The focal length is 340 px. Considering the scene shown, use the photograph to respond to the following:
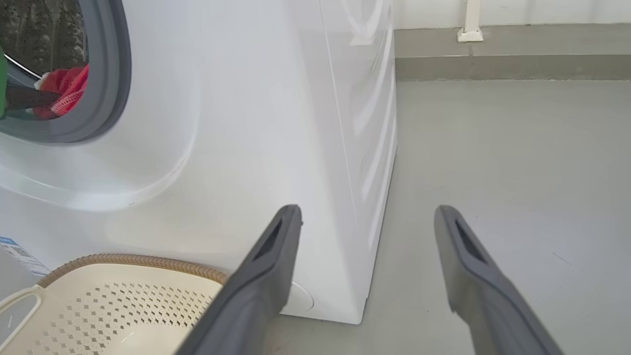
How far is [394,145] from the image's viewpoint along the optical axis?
27.90 inches

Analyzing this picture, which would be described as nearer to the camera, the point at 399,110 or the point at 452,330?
the point at 452,330

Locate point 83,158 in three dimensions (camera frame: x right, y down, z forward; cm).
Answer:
(-24.4, -1.9, 38.0)

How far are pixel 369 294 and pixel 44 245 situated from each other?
477mm

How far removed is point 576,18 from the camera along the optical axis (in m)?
0.94

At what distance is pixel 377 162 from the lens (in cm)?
50.0

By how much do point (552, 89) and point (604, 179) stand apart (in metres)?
0.37

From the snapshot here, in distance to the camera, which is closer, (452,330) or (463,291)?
(463,291)

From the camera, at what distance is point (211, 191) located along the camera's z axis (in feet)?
1.07

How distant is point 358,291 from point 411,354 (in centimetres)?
11.4

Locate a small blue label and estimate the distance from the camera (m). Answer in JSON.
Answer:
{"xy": [9, 245], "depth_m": 0.559}

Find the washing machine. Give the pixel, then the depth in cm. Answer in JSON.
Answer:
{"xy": [246, 85], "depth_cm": 23.7}

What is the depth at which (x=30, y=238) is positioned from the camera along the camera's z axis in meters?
0.52

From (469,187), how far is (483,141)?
16.4cm

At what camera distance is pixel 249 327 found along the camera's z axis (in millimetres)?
71

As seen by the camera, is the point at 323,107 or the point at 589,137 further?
the point at 589,137

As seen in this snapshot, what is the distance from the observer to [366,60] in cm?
38.9

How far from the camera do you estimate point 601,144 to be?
0.64 m

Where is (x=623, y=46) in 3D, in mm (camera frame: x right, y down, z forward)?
(823, -355, 796)
